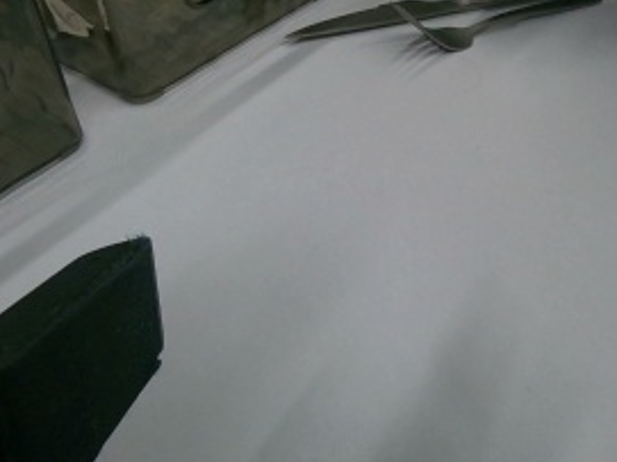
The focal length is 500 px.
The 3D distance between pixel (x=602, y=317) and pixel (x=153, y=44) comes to 8 in.
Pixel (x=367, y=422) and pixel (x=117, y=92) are 7 in apart.
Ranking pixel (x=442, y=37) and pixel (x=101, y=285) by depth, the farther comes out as pixel (x=442, y=37).
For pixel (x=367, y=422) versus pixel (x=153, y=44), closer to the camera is pixel (x=367, y=422).
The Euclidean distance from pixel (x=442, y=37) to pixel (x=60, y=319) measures 10 in.
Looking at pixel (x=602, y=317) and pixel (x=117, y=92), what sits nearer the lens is pixel (x=602, y=317).
